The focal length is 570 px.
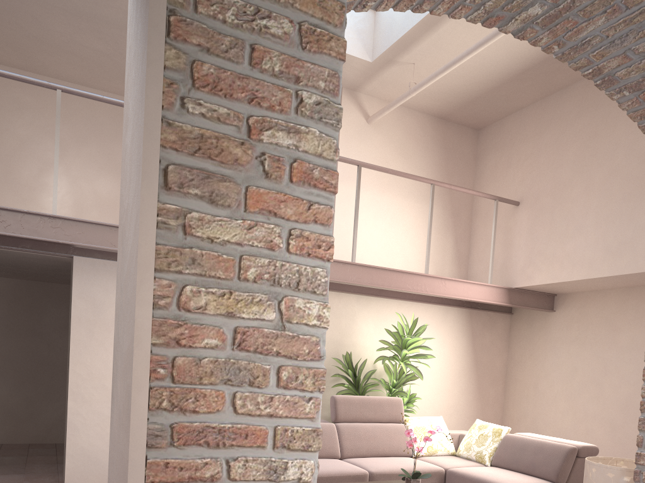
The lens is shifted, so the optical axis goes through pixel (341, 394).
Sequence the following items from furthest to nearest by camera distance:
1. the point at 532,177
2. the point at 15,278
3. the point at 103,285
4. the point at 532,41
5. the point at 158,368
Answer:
the point at 15,278
the point at 532,177
the point at 103,285
the point at 532,41
the point at 158,368

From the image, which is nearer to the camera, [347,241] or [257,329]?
[257,329]

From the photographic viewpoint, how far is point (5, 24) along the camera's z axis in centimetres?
541

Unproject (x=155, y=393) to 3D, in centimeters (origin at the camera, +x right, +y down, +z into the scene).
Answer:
(-39, 0, 121)

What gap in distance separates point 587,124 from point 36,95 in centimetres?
593

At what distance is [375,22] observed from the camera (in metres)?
5.64

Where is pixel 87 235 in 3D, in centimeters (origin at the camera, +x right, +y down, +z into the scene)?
(-199, -124, 446)

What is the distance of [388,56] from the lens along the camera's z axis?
556 centimetres

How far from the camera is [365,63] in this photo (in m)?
5.71

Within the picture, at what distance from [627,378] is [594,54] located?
14.7 ft

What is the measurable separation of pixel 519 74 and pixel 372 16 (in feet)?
5.16

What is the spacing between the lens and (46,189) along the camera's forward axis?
6.50 metres

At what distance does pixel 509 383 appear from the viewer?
7.44 m

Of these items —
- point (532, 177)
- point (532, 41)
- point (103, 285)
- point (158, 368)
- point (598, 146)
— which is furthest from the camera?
point (532, 177)

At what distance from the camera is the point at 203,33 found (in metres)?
1.20

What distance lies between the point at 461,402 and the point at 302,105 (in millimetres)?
6146

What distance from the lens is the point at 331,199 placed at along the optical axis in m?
1.37

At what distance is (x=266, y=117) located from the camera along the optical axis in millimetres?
1277

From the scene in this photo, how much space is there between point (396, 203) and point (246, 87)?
568 cm

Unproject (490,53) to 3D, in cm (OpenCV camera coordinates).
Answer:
(140, -322, 538)

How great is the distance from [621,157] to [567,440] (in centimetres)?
271

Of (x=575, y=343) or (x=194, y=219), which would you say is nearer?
(x=194, y=219)

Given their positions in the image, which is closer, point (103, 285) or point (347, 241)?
point (103, 285)
